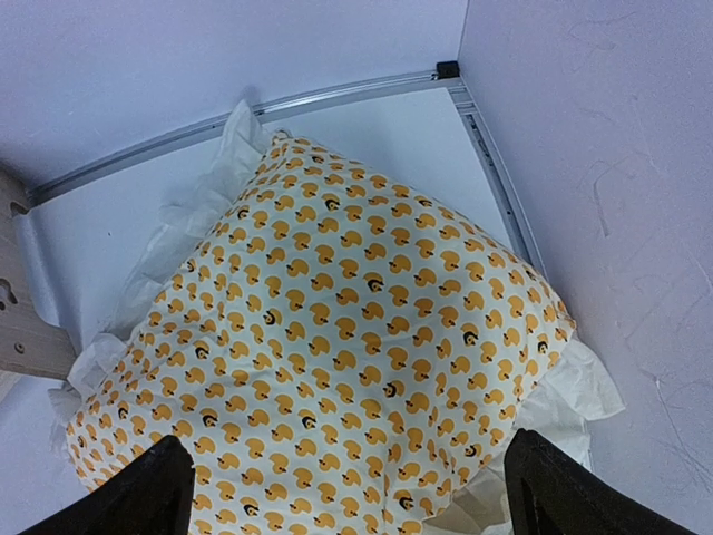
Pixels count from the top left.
How much farther from the camera is the spot at pixel (215,83) than the spot at pixel (457,308)?
A) 0.26 meters B) 0.41 meters C) 0.10 meters D) 0.16 meters
-> D
If I'm looking through this camera, how far away is the spot at pixel (668,305)?
A) 0.20 meters B) 0.09 meters C) 0.13 meters D) 0.06 meters
-> A
How far does the camera sit from the spot at pixel (592,459)?
A) 0.30 meters B) 0.21 meters
-> A
Please determine how far apart the spot at pixel (668,305) and the spot at pixel (650,264) are.
A) 0.03 meters B) 0.02 meters
-> A
what is distance of the spot at pixel (650,264) to the camera
A) 0.21 meters B) 0.31 meters
-> A
